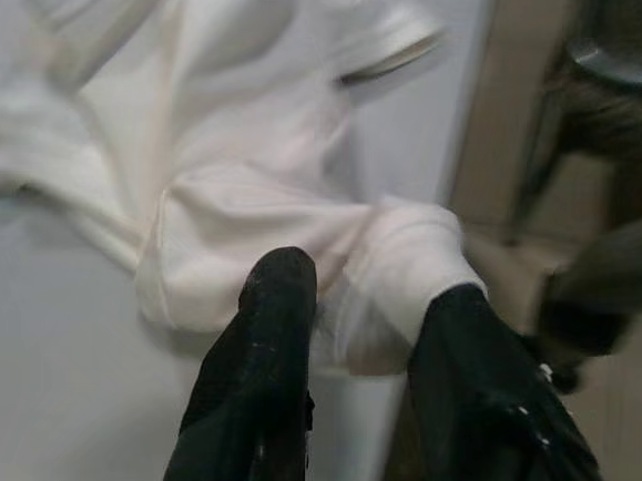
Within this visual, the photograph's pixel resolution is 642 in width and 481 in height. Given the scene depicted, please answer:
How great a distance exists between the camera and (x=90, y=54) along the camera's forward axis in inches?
7.05

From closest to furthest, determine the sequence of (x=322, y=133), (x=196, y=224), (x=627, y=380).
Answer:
1. (x=196, y=224)
2. (x=322, y=133)
3. (x=627, y=380)

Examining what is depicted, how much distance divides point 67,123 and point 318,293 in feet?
0.52

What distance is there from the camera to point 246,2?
0.16 m

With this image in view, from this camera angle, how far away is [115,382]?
0.555 ft

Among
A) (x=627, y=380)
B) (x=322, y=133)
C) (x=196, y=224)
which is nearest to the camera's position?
(x=196, y=224)

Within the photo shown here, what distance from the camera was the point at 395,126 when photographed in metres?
0.20

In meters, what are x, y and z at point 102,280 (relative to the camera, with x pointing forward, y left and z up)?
(0.190, 0.094, -0.017)

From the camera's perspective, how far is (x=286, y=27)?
186mm

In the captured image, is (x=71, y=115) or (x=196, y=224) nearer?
(x=196, y=224)

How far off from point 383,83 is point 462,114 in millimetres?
42

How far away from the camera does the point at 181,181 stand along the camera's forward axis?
141 millimetres

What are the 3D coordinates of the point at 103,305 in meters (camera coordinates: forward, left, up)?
(0.185, 0.091, -0.027)

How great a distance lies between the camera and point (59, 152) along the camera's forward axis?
0.633ft

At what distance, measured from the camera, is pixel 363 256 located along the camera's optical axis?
0.09 metres

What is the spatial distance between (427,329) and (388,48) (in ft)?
0.60

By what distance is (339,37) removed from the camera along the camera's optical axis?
21.2cm

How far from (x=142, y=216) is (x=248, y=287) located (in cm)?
11.0

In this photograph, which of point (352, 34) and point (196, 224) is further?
point (352, 34)

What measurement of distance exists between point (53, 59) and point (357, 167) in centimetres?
13.6

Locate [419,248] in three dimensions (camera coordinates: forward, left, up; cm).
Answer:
(8.1, -1.8, -0.2)

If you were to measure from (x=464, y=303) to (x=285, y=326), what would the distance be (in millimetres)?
28
